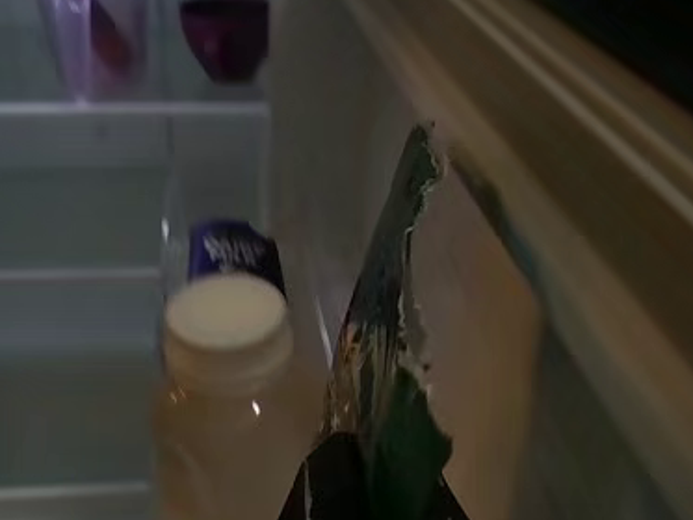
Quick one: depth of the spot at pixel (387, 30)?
~27.1 cm
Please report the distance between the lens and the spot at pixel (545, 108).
~17.0 cm
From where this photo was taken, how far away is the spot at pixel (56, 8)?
~60.1 cm
